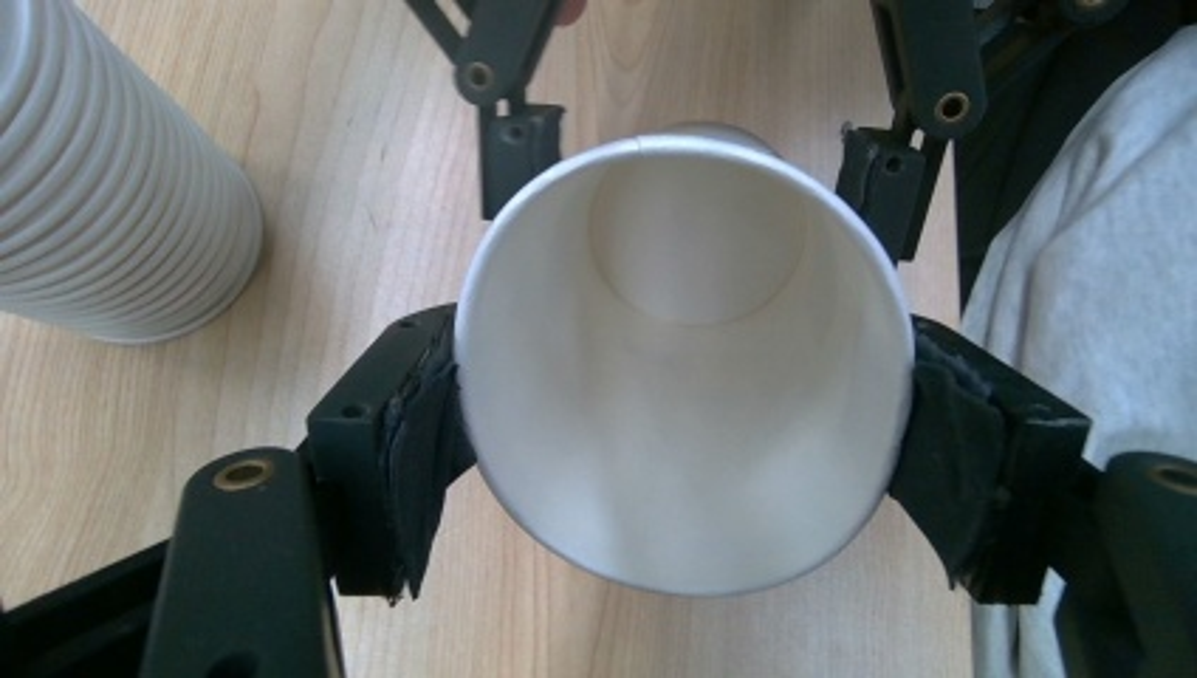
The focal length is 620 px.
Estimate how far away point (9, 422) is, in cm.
18.6
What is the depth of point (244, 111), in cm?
21.3
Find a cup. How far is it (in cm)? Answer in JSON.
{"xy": [684, 340], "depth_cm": 16.1}
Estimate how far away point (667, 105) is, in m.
0.23
